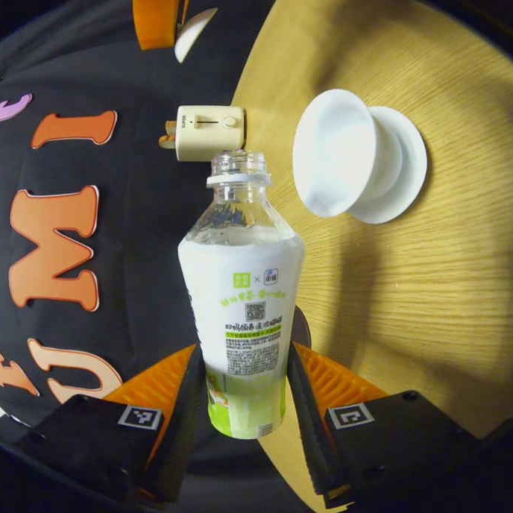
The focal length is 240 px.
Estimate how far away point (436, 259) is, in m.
0.089
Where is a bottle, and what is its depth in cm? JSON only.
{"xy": [239, 247], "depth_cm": 8.6}
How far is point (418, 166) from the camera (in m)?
0.086
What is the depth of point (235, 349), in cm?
9.8
